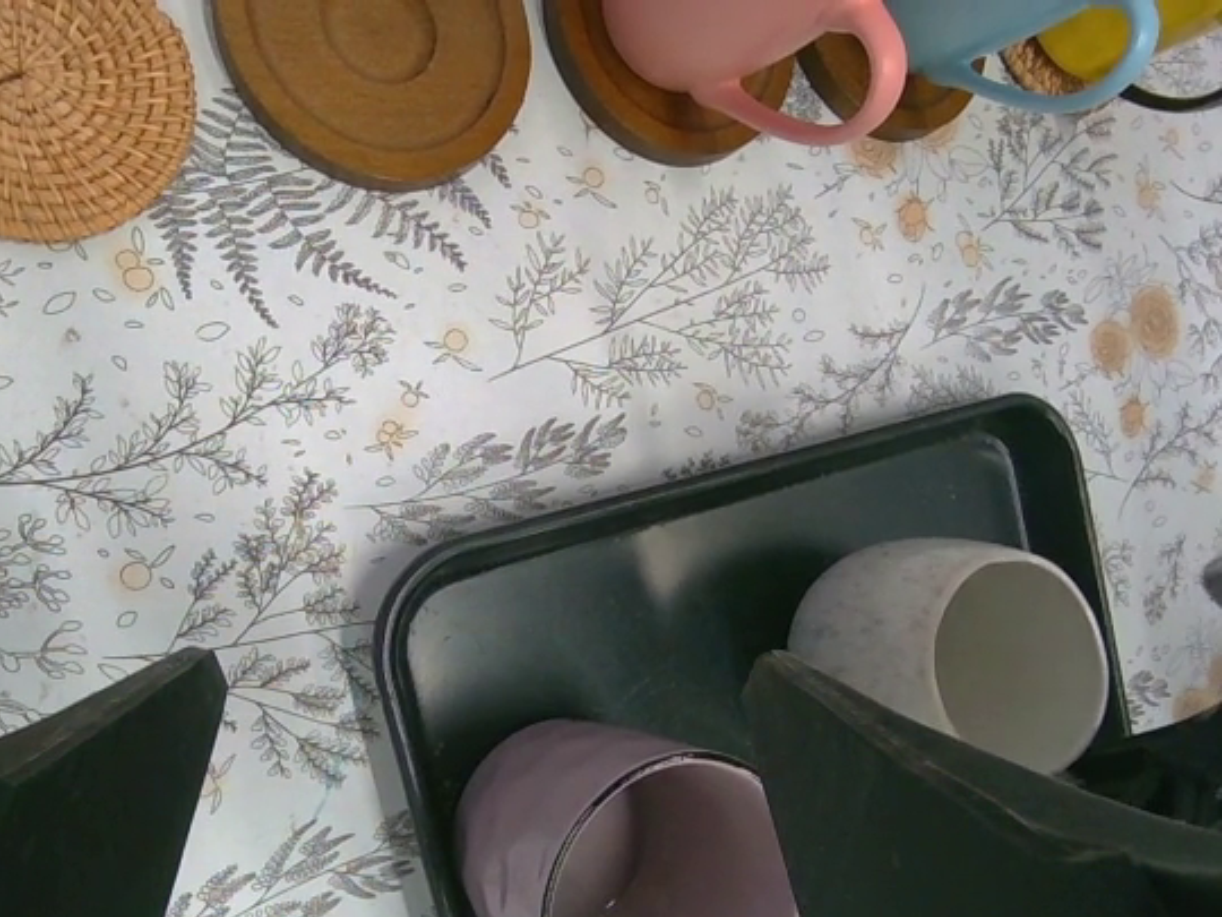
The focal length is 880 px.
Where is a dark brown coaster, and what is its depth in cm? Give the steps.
Position in the image: (385, 91)
Endpoints: (243, 95), (523, 95)
Size in pixels = 523 − 243 = 280 px
Real size ≈ 9.8 cm
Depth = focal length × real size ÷ size in pixels = 880 × 9.8 ÷ 280 = 30.8 cm
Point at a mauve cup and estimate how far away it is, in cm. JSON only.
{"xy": [625, 881], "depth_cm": 32.9}
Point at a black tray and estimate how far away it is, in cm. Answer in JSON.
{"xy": [630, 610], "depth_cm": 33.9}
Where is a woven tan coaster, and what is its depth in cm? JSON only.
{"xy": [32, 118], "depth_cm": 25.9}
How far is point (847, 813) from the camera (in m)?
0.11
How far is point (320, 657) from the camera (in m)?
0.29
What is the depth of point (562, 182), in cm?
33.1
